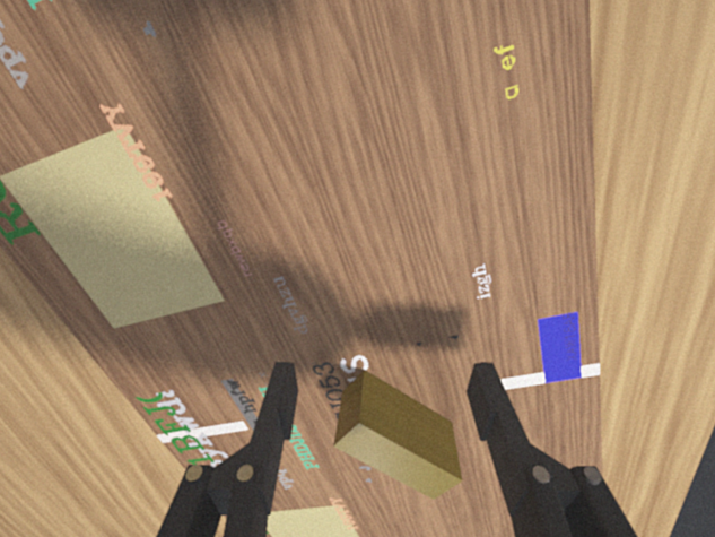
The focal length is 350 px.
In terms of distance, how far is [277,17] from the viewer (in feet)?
0.386

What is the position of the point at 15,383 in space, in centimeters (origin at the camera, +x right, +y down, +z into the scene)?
(-21.3, 7.2, 21.8)

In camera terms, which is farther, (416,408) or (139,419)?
(139,419)

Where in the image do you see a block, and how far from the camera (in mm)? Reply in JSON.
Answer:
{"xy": [398, 435], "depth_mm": 165}

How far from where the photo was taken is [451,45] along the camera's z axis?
11.7cm

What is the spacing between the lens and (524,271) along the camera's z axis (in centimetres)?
15.2

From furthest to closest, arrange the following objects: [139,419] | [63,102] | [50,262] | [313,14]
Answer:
[139,419] → [50,262] → [63,102] → [313,14]

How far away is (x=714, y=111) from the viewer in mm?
119

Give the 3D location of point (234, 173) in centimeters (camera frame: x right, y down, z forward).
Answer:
(-5.1, -3.9, 14.4)

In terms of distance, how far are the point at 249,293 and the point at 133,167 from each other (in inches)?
2.84

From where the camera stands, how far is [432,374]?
7.25 inches

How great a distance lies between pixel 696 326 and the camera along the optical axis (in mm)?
158

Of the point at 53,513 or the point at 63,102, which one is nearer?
the point at 63,102

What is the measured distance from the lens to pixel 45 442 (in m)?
0.244

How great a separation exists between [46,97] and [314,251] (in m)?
0.120

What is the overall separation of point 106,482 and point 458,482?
25.9 cm

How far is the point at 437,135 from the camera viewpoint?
0.130 m

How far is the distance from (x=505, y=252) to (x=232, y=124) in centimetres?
12.3
